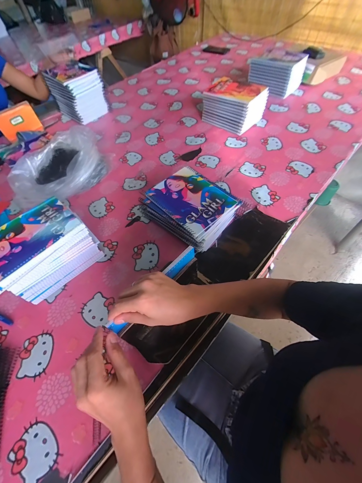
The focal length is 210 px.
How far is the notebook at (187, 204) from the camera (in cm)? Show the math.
Edge pixels: (158, 183), (221, 233)
Physical size: about 20.7 cm
Size in pixels = sqrt((221 - 158)^2 + (233 - 183)^2) = 80 px
Distance = focal length * physical size / size in pixels = 210 * 20.7 / 80 = 54.3 cm
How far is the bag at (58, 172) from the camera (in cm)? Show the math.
Edge pixels: (11, 189), (99, 150)
Physical size: about 32.4 cm
Size in pixels = sqrt((99 - 11)^2 + (189 - 150)^2) = 96 px
Distance = focal length * physical size / size in pixels = 210 * 32.4 / 96 = 70.9 cm
